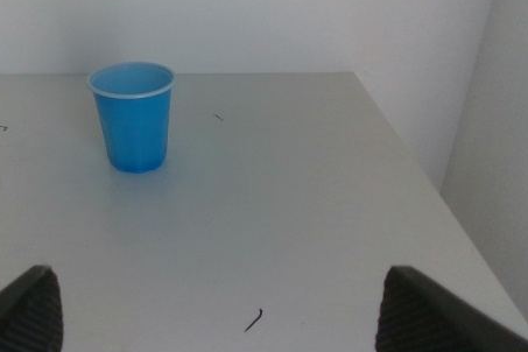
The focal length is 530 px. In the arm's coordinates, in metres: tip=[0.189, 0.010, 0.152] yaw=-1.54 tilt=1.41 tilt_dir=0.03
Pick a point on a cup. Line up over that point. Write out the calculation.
Cup: pixel (132, 149)
Where the gripper would land: below the picture
Offset right in the picture ≈ -0.062 m
Offset up in the picture ≈ 0.298 m
Picture right, in the arm's axes = (cos(yaw), sin(yaw)) = (cos(-1.54), sin(-1.54)) = (0.031, -1.000)
Picture up, in the arm's axes = (-sin(yaw), cos(yaw)) = (1.000, 0.031)
Move = offset right * picture right + offset up * picture up = -0.062 * (0.031, -1.000) + 0.298 * (1.000, 0.031) = (0.296, 0.071) m
New position = tip + move = (0.189, 0.010) + (0.296, 0.071) = (0.485, 0.081) m
Distance to move = sqrt(0.296^2 + 0.071^2) = 0.304 m
Lined up to begin with (within 0.02 m)? 0.304 >= 0.02, so no
